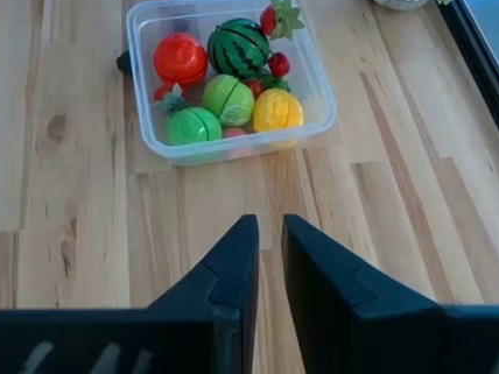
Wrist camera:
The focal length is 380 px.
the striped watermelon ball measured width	6.4cm
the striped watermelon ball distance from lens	38.0cm
